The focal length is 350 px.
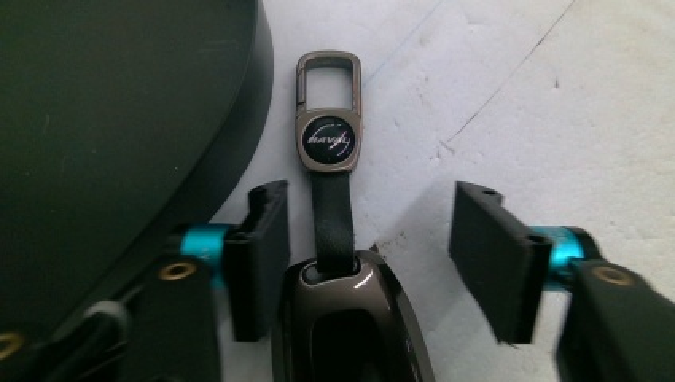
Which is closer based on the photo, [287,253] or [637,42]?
[287,253]

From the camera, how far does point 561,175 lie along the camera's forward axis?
115 mm

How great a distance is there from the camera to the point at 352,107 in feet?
0.365

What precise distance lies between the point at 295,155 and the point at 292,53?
0.121ft

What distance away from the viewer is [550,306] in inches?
3.75

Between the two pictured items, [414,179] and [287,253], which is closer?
[287,253]

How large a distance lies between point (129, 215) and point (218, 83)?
0.168ft

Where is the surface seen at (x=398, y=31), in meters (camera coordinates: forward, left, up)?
(0.123, -0.022, 0.057)

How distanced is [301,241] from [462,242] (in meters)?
0.048

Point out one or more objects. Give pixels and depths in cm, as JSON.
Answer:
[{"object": "metal clip", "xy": [328, 102], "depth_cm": 11.6}, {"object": "white sheet", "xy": [556, 96], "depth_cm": 12.0}, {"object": "dark glossy key fob", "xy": [351, 317], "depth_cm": 8.7}, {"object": "black oval tray", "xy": [120, 120], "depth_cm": 11.3}]

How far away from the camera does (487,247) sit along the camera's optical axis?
0.076m

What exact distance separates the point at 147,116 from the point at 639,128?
0.548 feet

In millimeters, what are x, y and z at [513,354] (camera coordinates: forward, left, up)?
(105, -54, -50)

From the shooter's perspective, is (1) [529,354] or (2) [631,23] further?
(2) [631,23]

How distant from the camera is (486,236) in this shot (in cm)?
7.7

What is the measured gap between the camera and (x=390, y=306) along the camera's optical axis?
8.8cm

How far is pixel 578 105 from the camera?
11.9 cm

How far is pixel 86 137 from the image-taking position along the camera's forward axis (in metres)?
0.112
